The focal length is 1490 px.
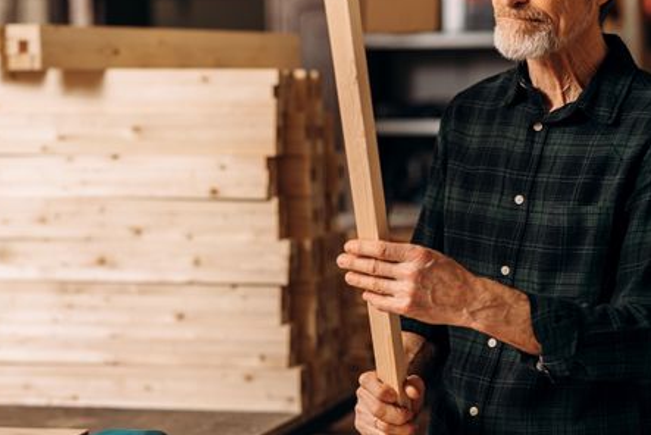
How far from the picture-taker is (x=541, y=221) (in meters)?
2.55

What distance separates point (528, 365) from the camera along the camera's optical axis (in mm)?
2519

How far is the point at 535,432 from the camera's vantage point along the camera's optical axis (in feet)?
8.31

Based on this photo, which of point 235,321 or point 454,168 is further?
point 235,321

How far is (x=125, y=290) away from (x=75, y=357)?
207 mm

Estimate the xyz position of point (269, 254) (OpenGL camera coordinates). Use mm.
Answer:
(-129, -86, -3431)

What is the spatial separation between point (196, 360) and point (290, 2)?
14.5 ft

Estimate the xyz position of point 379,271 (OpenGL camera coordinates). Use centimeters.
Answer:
(8, -8, -220)

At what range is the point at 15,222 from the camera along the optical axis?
358 centimetres

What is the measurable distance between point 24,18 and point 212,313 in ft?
15.7

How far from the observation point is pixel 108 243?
352 cm

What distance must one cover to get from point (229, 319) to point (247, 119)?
466mm

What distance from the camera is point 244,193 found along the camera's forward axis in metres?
3.43

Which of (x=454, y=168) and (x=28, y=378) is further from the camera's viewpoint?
(x=28, y=378)

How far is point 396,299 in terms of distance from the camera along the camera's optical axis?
2.19 meters

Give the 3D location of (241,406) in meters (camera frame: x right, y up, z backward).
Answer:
(-0.20, -0.44, -3.48)

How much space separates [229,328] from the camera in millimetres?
3470

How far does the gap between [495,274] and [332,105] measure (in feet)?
16.4

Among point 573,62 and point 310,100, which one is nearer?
point 573,62

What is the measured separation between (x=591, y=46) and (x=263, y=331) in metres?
1.19

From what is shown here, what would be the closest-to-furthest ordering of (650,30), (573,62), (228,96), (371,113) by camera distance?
(371,113) < (573,62) < (228,96) < (650,30)

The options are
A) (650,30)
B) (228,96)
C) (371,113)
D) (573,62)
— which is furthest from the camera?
(650,30)

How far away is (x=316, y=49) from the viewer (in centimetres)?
748
